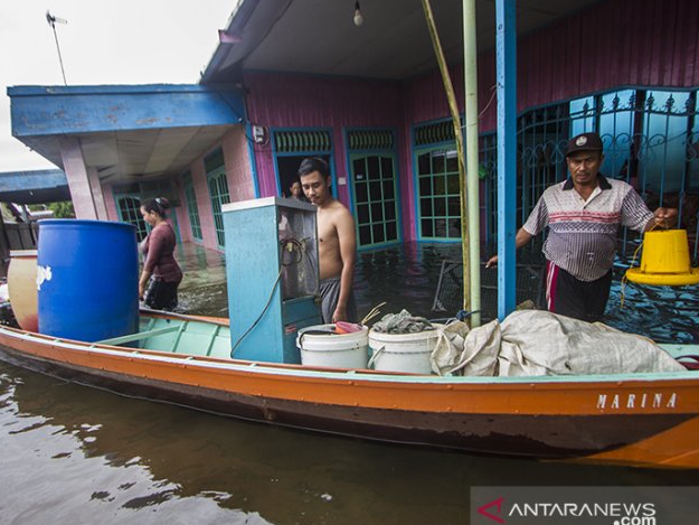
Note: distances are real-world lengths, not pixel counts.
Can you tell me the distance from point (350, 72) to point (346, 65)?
412 mm

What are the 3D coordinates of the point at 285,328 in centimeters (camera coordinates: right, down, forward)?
(-44, 45, 249)

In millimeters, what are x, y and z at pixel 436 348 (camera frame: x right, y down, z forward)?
(463, 459, 1953)

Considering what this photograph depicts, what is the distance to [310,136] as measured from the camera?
292 inches

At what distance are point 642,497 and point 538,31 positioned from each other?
22.3 ft

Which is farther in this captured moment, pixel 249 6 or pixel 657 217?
pixel 249 6

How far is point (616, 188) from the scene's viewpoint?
7.69 feet

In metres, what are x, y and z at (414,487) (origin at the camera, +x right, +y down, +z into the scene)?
(0.34, 1.20, 1.95)

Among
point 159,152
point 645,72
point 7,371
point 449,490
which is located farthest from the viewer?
point 159,152

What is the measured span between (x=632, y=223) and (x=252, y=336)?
2614mm

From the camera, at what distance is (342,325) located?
2.41 metres

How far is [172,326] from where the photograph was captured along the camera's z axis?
390cm

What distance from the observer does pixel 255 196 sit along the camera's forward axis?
23.4 ft

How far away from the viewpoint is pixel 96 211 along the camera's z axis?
5.99 m

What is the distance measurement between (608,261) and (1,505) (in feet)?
13.5

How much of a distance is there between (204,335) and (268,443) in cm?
169

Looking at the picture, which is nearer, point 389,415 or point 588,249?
point 389,415

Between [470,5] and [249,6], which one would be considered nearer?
[470,5]

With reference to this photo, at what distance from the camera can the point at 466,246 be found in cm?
232

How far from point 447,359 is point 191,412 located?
219cm

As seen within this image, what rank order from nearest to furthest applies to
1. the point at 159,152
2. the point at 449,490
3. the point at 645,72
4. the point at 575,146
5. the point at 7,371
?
the point at 449,490, the point at 575,146, the point at 7,371, the point at 645,72, the point at 159,152

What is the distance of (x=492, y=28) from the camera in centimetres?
587

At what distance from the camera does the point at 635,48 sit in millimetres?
5067
